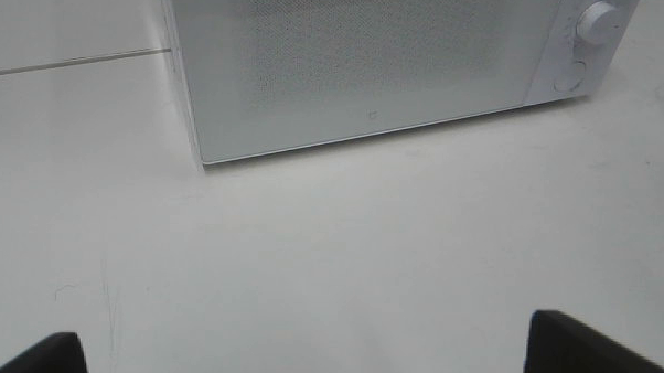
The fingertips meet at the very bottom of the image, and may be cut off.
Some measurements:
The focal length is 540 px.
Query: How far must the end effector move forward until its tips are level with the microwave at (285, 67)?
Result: About 37.9 centimetres
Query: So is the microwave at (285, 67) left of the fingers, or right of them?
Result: Left
